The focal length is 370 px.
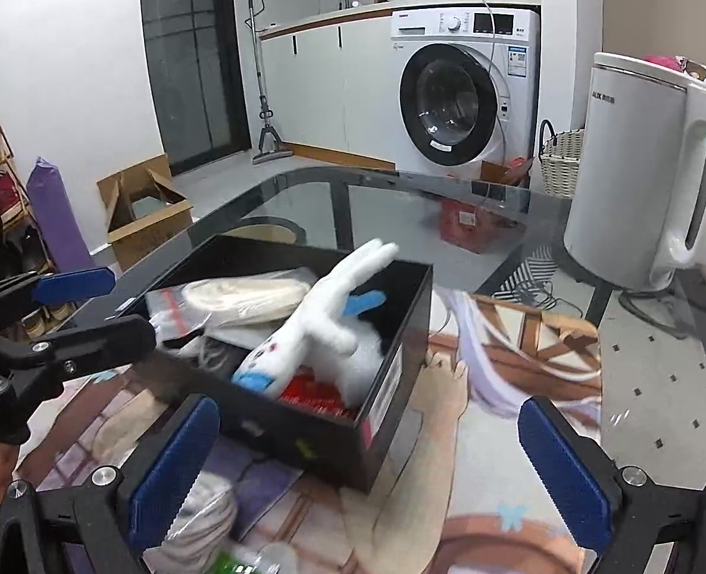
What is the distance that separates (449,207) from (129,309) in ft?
1.39

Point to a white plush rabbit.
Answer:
(328, 314)

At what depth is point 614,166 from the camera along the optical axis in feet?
0.86

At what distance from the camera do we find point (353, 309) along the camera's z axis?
0.689 ft

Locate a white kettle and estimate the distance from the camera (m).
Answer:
[644, 171], 0.238 m

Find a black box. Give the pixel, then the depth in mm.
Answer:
(394, 368), 165 mm

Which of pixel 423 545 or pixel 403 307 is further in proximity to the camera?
pixel 403 307

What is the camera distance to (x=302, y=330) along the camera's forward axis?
0.19m

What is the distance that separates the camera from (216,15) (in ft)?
5.64

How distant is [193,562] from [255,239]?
0.700 feet

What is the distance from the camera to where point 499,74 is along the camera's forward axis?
103.4 cm

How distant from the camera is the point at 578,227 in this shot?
33.5 cm

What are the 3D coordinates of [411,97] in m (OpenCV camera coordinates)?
(0.225, -0.761, 1.317)

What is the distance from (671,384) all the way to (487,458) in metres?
0.87

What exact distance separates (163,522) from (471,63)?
1321 mm

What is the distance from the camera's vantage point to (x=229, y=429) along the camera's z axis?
0.638ft

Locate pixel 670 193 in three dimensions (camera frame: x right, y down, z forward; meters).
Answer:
(0.285, -0.088, 0.228)

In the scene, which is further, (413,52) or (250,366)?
(413,52)

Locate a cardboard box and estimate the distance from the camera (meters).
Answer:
(144, 213), 1.180 meters

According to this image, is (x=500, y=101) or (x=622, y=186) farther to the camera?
(x=500, y=101)

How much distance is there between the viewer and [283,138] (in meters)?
2.29
